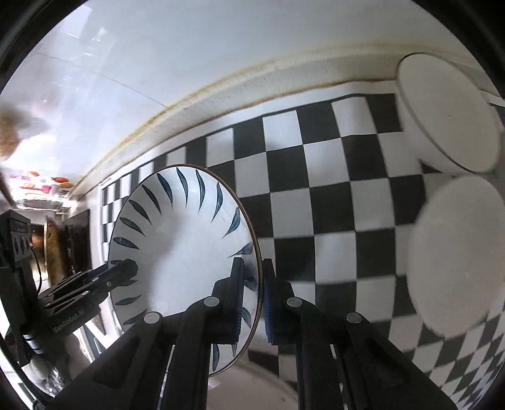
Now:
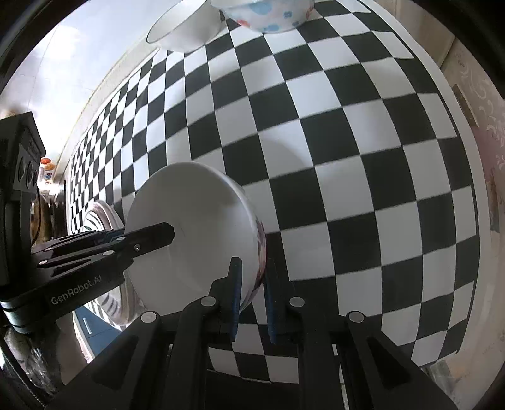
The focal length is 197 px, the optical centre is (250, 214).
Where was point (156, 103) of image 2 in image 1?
[381, 252]
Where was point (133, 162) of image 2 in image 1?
hidden
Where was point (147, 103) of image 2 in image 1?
[357, 236]
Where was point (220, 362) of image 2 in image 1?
out of view
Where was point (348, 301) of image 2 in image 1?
out of view
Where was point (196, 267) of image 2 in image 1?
out of view
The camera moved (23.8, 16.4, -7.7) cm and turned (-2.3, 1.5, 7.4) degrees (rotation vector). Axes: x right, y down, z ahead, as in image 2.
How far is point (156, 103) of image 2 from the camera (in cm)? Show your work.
In image 1: (381, 252)
Lens distortion: too large to triangulate
Depth ≈ 21.6 cm
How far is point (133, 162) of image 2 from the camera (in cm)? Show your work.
In image 1: hidden, so can't triangulate
Depth ≈ 23.6 cm
